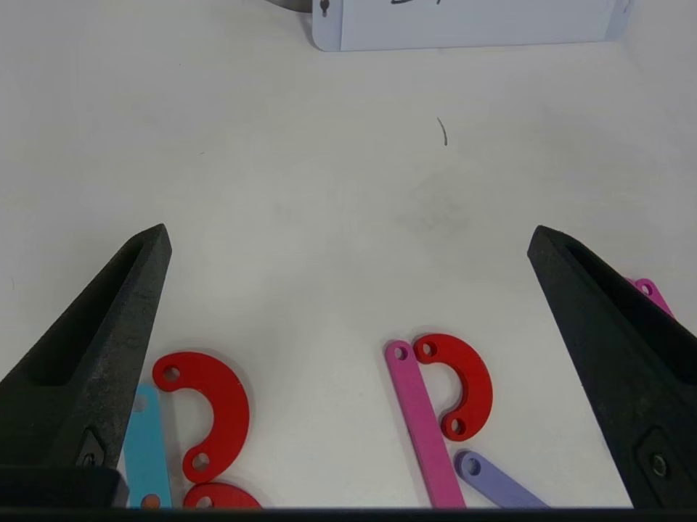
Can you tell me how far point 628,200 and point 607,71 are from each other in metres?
0.152

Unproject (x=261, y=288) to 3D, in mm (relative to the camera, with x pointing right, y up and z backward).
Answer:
(-56, -18, -297)

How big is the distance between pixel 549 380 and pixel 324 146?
23.2 cm

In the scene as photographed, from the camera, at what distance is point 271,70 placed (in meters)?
0.366

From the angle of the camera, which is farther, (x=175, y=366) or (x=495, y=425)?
(x=495, y=425)

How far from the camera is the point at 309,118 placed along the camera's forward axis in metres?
0.359

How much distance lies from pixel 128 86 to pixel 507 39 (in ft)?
1.131

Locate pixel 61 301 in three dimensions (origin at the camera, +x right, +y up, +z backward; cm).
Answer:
(-16.7, -2.3, -26.0)

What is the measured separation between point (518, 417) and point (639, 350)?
257 mm

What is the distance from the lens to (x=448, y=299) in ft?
1.100

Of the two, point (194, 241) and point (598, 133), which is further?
point (598, 133)

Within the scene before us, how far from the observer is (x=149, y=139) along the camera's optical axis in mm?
313

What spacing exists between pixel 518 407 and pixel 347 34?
12.35 inches

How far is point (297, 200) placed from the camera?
1.078ft

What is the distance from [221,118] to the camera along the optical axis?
0.336 meters

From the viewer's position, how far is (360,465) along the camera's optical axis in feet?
0.910

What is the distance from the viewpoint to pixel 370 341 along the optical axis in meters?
0.307

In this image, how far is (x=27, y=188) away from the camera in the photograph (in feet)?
0.908

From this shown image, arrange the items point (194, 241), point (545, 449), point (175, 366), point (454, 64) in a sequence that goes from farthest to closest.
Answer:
1. point (454, 64)
2. point (545, 449)
3. point (194, 241)
4. point (175, 366)

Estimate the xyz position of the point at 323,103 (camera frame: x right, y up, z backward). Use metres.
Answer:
(-0.020, 0.125, -0.368)

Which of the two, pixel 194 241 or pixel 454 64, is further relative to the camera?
pixel 454 64

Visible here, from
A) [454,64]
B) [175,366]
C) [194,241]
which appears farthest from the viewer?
[454,64]

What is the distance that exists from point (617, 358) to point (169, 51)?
0.362m
